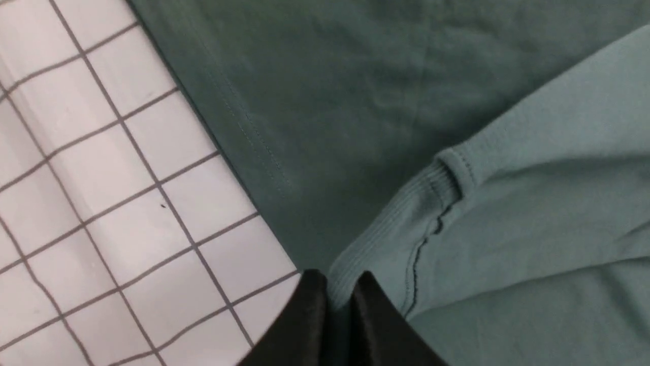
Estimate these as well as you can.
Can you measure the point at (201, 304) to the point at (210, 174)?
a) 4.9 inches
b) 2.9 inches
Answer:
b)
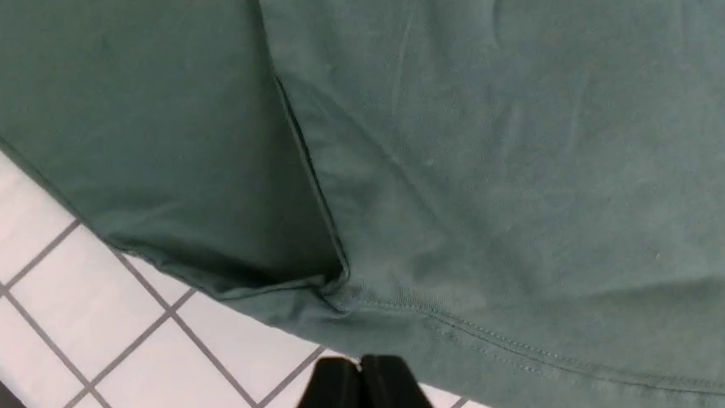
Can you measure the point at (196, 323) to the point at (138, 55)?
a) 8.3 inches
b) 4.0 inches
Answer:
b)
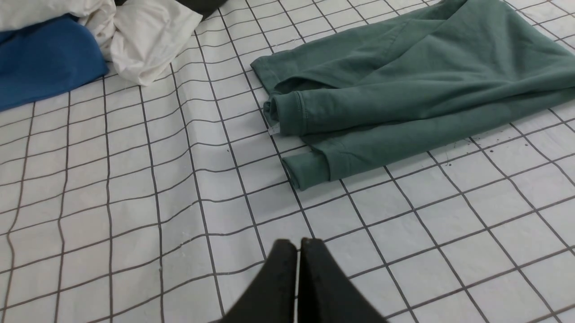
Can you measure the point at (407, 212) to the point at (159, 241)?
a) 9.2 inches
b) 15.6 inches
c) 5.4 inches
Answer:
a)
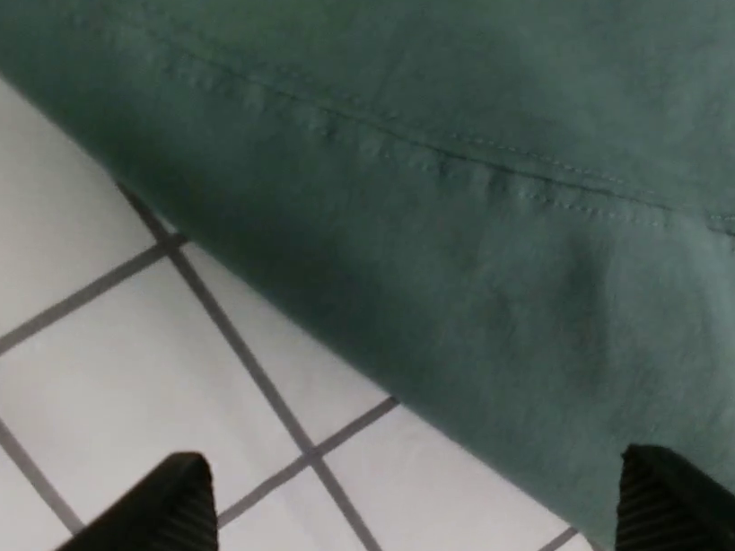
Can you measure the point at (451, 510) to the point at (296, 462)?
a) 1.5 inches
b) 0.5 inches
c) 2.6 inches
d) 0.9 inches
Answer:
a)
